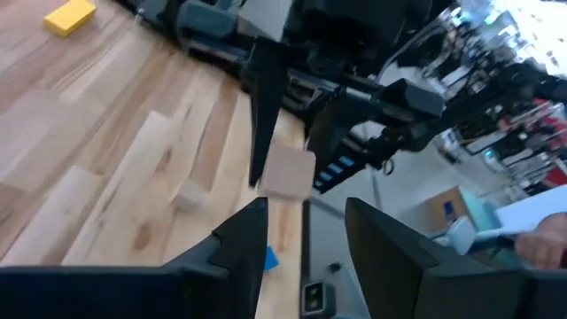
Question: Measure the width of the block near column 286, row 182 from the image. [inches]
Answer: The block near column 286, row 182 is approximately 1.2 in in width.

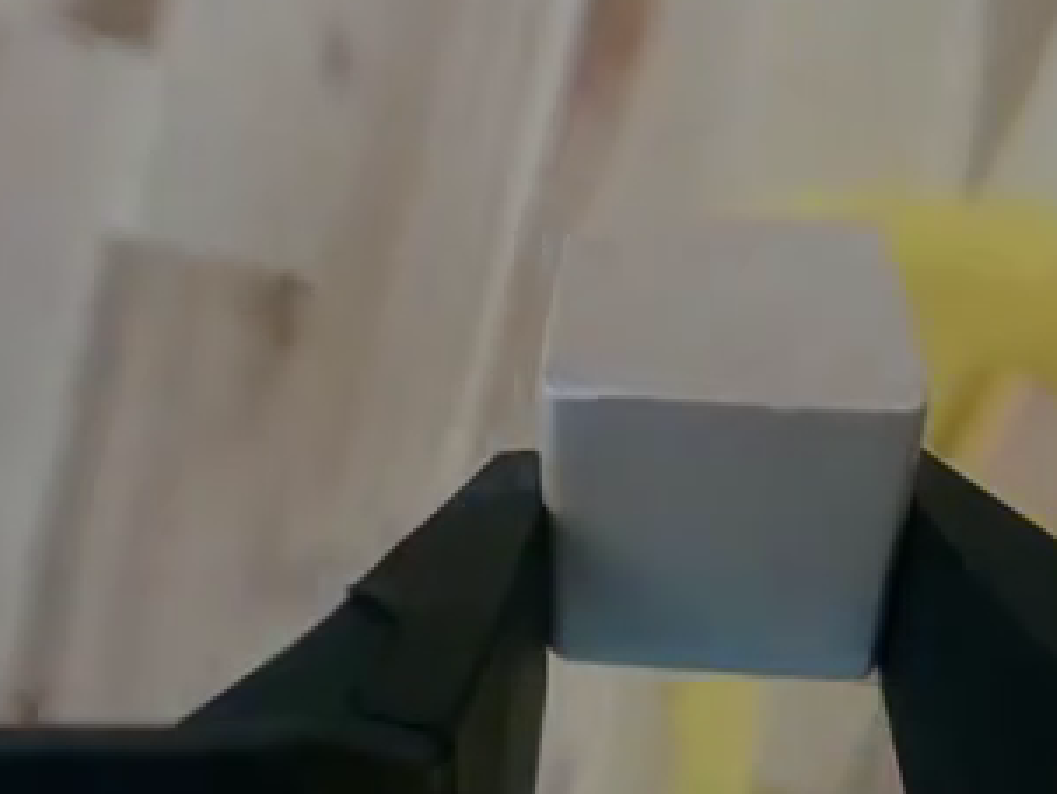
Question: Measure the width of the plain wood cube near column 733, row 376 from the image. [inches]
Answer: The plain wood cube near column 733, row 376 is approximately 1.1 in in width.

